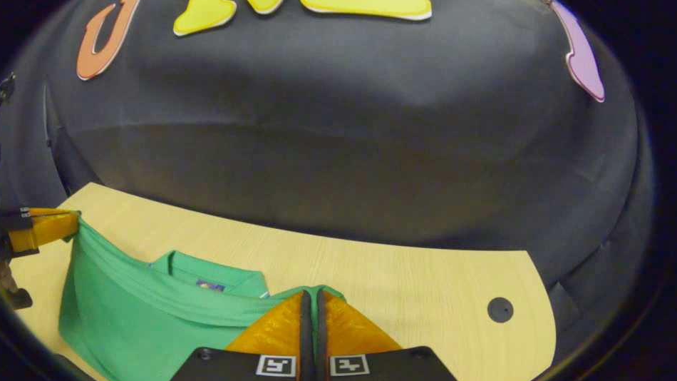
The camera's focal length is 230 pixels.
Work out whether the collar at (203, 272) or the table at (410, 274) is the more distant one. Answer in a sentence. For the collar at (203, 272) versus the table at (410, 274), the deeper object is the table.
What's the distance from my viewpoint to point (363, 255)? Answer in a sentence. Judging by eye, point (363, 255) is 32.1 cm from the camera.
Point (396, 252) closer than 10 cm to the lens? No.
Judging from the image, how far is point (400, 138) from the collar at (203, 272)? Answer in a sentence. In the real scene, point (400, 138) and the collar at (203, 272) are separated by 31.9 cm, point to point.
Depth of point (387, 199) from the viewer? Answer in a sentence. The distance between the camera and point (387, 199) comes out to 31.3 cm.
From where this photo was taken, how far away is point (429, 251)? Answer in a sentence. The distance from the camera to point (429, 251) is 33.8 cm.
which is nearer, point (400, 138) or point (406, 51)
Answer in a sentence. In the depth comparison of point (400, 138) and point (406, 51), the closer one is point (406, 51).
